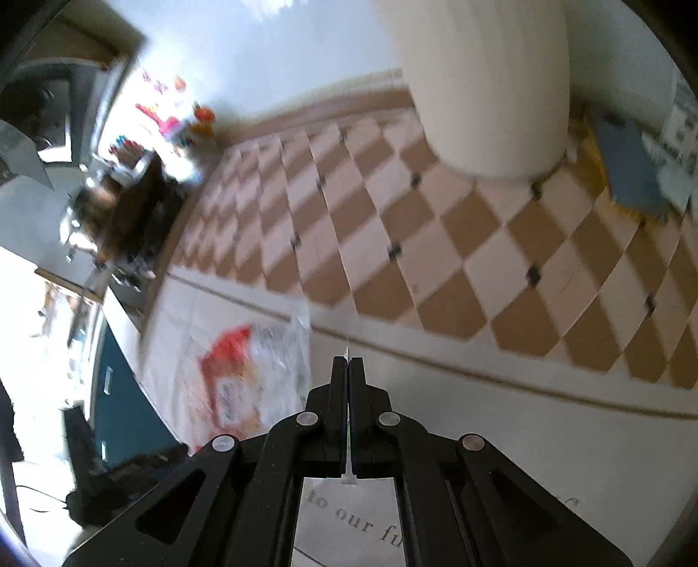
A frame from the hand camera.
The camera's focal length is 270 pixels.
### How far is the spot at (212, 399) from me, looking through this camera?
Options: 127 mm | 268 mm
268 mm

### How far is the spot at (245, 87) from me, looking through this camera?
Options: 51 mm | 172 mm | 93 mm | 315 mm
315 mm

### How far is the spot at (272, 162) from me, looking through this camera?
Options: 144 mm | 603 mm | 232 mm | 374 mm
374 mm

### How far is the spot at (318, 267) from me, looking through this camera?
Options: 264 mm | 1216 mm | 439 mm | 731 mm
264 mm

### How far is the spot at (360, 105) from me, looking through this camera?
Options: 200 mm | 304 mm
304 mm

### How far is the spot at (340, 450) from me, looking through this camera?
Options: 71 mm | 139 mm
71 mm

